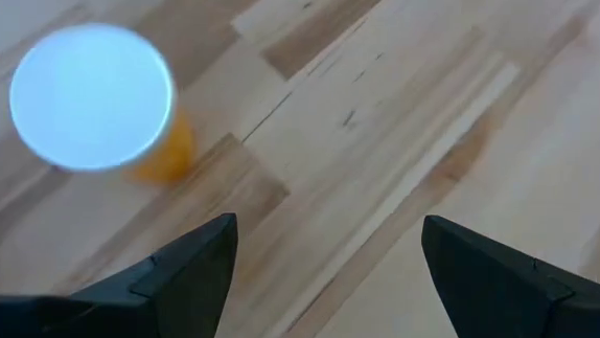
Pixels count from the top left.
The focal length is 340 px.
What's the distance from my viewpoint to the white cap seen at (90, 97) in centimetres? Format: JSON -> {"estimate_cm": 10.2}
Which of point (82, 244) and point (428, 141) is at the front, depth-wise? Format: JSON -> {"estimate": "point (82, 244)"}
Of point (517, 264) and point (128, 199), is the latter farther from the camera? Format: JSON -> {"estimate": true}
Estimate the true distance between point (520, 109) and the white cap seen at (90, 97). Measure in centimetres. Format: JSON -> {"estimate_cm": 21.7}
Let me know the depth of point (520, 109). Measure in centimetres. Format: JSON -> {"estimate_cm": 19.8}
